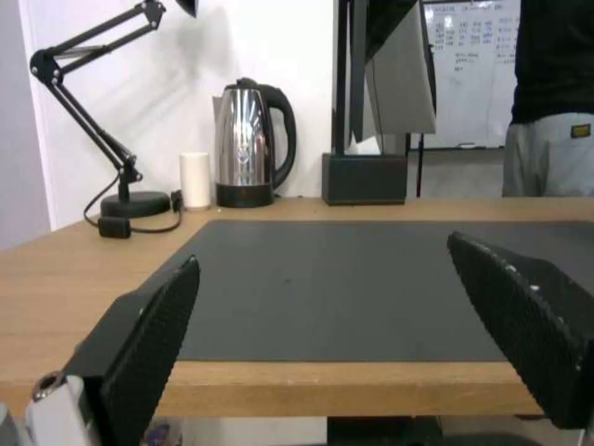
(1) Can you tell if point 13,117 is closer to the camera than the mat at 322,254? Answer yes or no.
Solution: No
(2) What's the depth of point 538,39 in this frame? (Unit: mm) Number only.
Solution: 1046
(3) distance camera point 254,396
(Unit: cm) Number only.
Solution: 18.3
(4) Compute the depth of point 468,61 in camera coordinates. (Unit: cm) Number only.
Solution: 245.7
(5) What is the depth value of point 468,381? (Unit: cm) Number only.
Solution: 18.3
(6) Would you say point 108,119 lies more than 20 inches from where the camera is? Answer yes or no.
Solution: Yes
